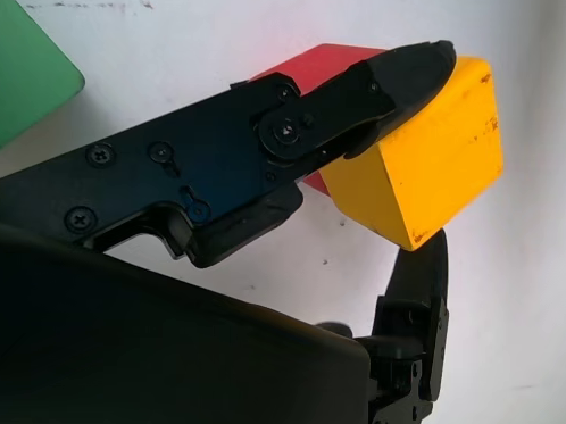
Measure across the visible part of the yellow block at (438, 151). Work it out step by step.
Actual size ≈ 6.3 cm
Endpoints: (355, 220), (497, 104)
Size in pixels = sqrt((497 - 355)^2 + (220 - 104)^2) = 183 px
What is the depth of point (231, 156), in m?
0.083
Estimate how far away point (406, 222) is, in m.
0.139
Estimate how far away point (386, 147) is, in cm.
12.2
